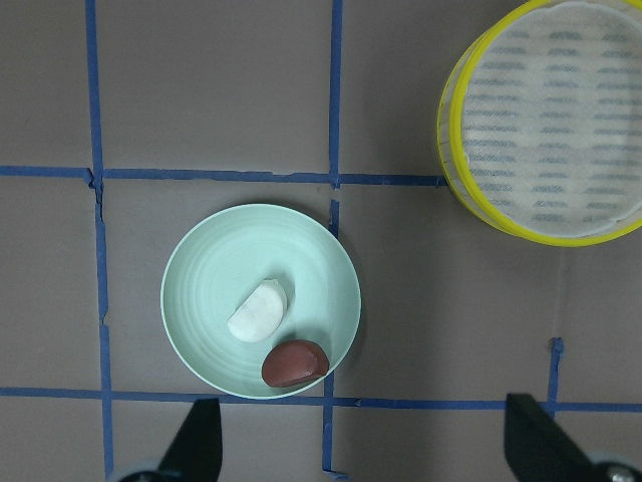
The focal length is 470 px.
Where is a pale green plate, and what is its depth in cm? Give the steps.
Position in the image: (246, 245)
Edges: (172, 345), (348, 257)
Size in the image = √((348 − 172)² + (345 − 257)²) = 197 px
Actual size ≈ 19.8 cm
Depth = focal length × actual size / size in the image = 470 × 19.8 / 197 = 47.2 cm
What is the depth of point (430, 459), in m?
0.51
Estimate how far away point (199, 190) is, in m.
0.48
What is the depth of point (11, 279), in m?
0.49
